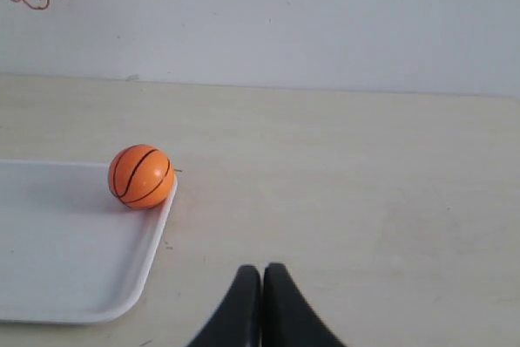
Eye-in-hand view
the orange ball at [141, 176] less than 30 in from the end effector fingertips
yes
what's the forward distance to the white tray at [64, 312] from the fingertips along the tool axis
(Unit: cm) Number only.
16.6
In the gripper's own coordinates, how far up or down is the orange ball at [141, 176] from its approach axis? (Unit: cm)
5.8 down
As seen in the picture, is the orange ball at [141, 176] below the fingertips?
no
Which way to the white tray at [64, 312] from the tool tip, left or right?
left
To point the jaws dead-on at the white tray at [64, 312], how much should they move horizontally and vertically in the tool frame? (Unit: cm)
14.5 left and 13.1 down
